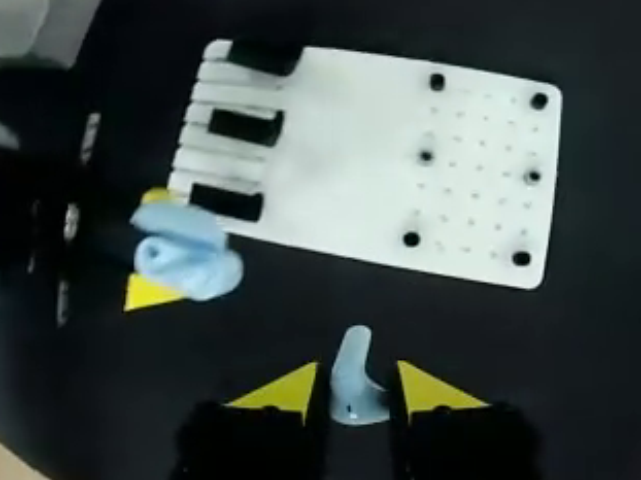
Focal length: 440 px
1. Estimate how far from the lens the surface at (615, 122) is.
About 0.278 metres.
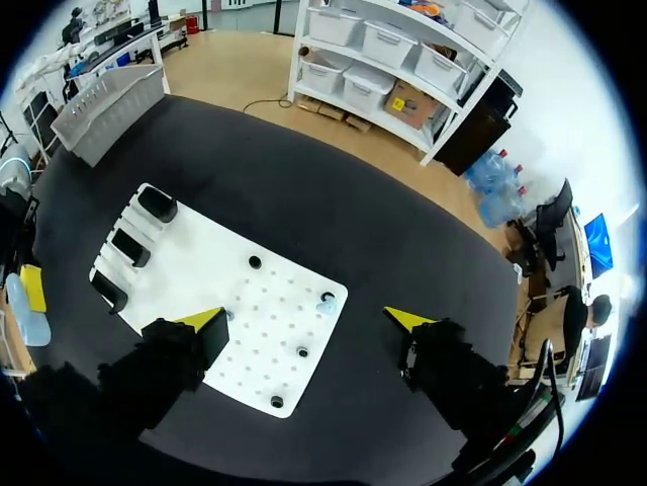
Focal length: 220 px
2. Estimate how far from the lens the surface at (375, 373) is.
About 0.190 metres.
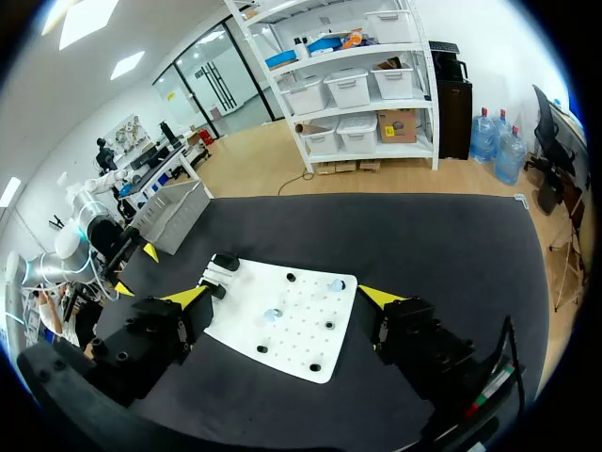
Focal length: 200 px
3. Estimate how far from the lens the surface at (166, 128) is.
About 2.835 metres.
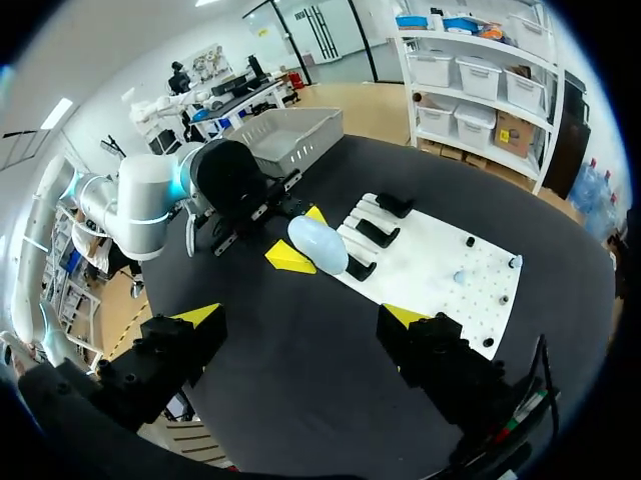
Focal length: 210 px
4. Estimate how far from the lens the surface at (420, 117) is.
About 1.293 metres.
